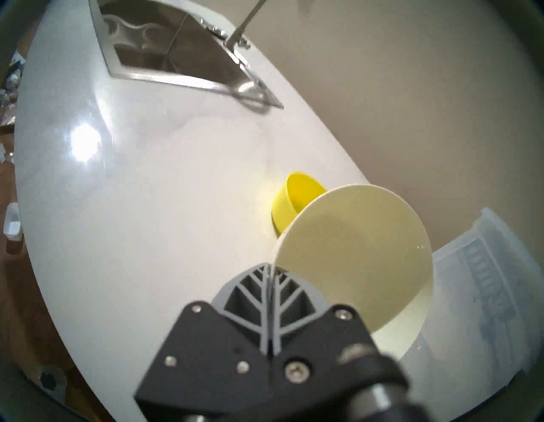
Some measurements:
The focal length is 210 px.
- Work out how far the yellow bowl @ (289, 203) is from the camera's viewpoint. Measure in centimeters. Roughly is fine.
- about 24 centimeters
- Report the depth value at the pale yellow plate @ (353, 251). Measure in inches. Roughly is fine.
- about 7 inches
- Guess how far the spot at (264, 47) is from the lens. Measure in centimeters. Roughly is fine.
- about 106 centimeters
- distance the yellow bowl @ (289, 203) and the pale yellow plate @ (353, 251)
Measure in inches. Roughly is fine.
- about 4 inches
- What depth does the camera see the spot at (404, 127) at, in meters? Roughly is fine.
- about 0.84 meters
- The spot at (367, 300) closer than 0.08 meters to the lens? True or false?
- false
